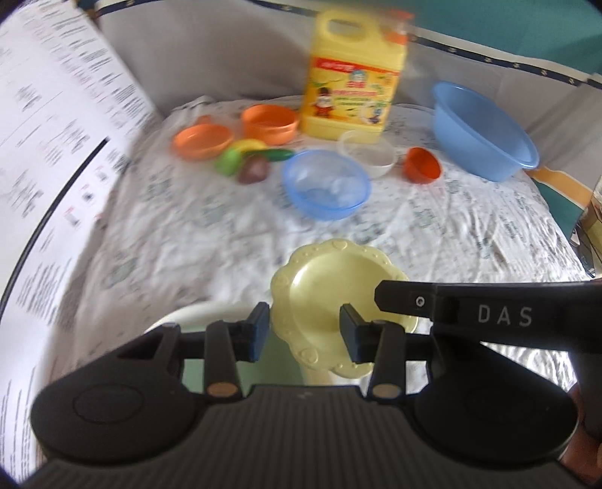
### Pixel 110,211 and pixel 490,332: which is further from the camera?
Pixel 110,211 is more distant.

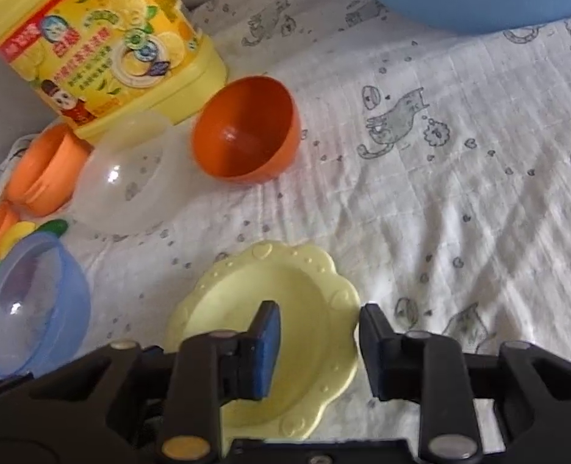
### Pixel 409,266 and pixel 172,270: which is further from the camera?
Pixel 172,270 is more distant.

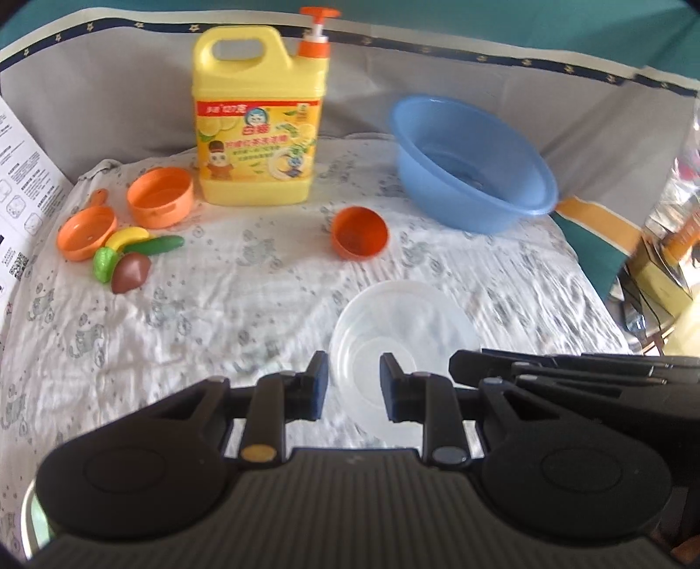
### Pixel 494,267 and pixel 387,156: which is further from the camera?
Pixel 387,156 is more distant.

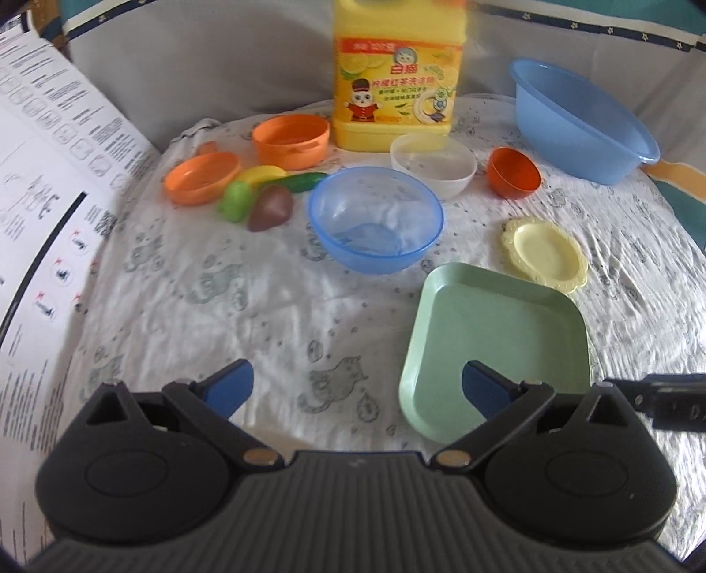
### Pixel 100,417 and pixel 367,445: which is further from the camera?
Pixel 367,445 is more distant.

